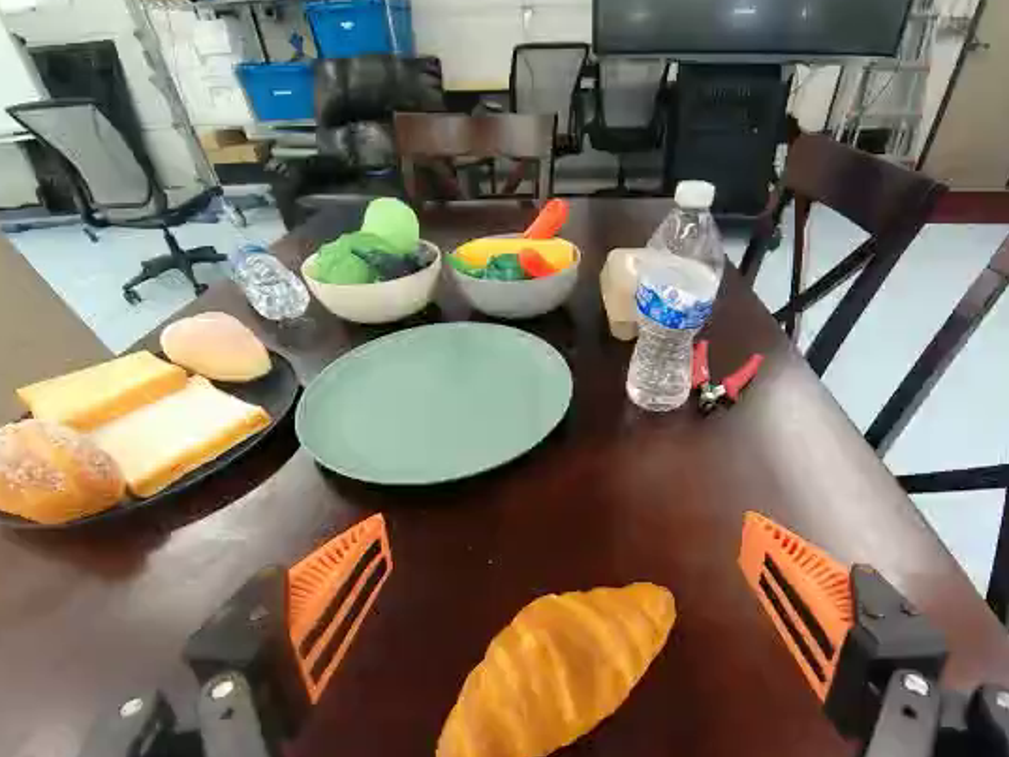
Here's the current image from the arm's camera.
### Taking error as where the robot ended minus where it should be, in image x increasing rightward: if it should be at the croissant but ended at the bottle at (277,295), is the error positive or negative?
negative

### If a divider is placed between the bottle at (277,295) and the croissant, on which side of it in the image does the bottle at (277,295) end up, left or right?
left

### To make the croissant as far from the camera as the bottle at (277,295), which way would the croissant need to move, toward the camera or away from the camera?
away from the camera

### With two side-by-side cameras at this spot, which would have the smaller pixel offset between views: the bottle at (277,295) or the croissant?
the bottle

